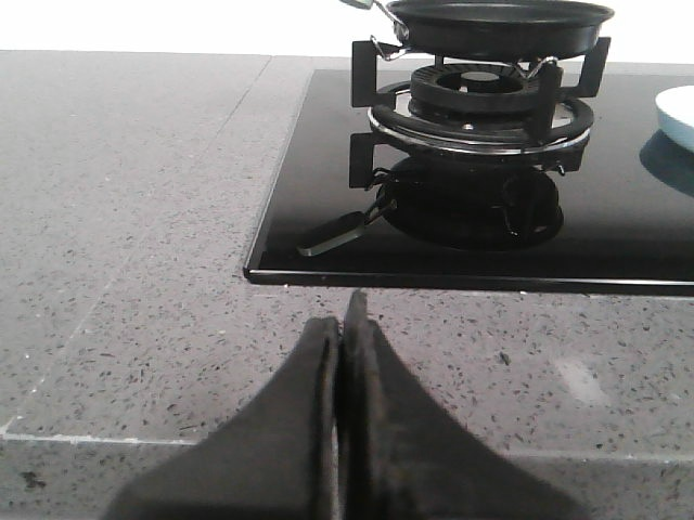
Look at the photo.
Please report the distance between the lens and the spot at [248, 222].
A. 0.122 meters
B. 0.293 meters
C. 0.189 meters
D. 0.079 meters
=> B.
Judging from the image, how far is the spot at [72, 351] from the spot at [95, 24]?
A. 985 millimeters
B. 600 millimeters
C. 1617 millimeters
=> B.
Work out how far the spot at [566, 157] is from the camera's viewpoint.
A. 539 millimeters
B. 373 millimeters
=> B.
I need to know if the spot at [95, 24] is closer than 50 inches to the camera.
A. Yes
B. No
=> A.
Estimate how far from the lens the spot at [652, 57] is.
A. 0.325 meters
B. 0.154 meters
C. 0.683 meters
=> C.
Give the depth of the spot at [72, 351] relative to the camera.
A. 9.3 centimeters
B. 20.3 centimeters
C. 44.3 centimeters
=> B.
